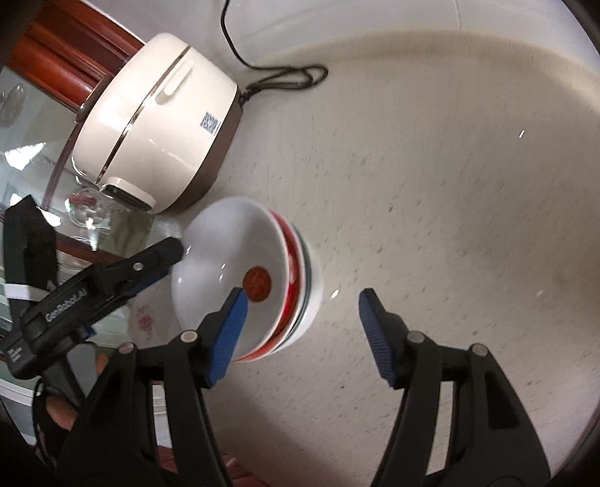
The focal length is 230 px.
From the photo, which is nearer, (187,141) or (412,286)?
(412,286)

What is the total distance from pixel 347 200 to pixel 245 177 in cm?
14.9

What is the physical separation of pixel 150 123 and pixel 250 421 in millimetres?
348

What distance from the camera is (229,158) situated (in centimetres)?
32.3

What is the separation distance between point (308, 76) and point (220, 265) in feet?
1.004

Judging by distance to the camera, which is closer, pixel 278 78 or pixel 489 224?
pixel 489 224

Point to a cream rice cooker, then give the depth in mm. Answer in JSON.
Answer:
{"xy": [158, 120], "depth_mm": 209}

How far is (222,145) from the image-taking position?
0.300 meters

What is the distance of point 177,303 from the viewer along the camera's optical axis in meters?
0.151

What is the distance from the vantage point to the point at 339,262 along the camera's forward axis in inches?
7.64

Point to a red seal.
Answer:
(257, 284)

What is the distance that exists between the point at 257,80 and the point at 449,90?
33.0 centimetres

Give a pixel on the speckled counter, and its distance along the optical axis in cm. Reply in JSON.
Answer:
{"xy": [431, 180], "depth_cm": 17.2}

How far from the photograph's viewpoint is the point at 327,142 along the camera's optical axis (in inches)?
9.42

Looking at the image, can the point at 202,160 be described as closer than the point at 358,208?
No

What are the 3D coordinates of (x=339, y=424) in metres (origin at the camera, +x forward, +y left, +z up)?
(0.147, -0.031, -0.152)

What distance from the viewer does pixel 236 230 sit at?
0.534 ft

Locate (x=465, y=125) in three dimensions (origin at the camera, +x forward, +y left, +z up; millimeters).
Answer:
(165, -160, 114)

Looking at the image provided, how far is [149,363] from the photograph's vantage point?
63mm

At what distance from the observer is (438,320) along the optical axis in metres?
0.141
